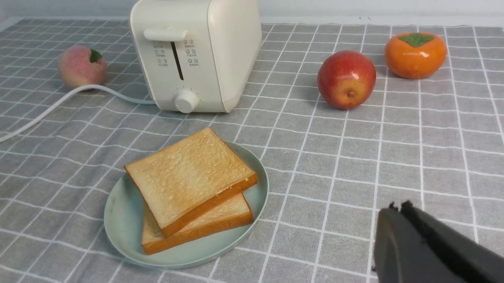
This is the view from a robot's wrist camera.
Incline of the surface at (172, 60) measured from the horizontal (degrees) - 89 degrees
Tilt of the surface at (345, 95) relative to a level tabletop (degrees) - 85 degrees
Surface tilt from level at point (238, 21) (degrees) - 88 degrees
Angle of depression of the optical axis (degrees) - 40 degrees
